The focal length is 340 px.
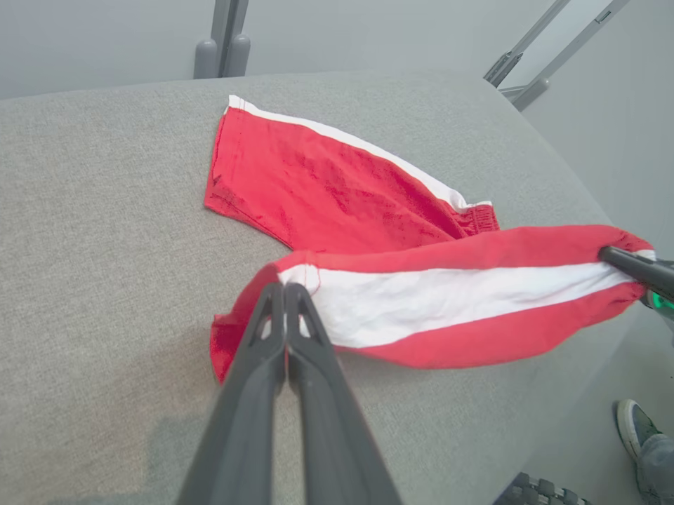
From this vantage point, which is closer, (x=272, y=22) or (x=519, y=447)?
(x=519, y=447)

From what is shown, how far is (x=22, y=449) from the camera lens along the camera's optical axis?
15.7 centimetres

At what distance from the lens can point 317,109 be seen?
15.97 inches

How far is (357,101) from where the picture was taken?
1.479 feet

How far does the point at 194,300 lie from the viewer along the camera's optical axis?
0.234 m

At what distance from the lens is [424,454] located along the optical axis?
27.2 cm

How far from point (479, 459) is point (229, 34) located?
72.9 cm

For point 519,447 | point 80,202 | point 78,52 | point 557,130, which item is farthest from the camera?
point 557,130

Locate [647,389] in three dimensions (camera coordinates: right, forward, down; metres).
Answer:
(0.843, 0.983, 0.374)

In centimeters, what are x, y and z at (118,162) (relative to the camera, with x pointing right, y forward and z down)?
(-17.8, 26.3, -7.4)

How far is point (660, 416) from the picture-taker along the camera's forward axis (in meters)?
0.957

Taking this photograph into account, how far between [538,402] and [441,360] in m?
0.242

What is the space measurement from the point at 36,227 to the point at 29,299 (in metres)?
0.054

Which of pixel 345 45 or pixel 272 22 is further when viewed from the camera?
pixel 345 45

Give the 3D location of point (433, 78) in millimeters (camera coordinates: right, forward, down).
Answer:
(153, 584, -280)

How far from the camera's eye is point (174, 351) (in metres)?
0.213

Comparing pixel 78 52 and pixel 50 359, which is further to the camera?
pixel 78 52

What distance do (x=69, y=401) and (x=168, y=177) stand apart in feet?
0.588

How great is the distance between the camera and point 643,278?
0.262 metres

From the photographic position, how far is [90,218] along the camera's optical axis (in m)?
0.231

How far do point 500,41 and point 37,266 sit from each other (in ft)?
4.310

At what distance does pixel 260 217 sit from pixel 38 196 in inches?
6.46

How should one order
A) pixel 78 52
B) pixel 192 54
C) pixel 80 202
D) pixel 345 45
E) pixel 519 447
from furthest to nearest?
pixel 345 45 > pixel 192 54 > pixel 78 52 > pixel 519 447 > pixel 80 202
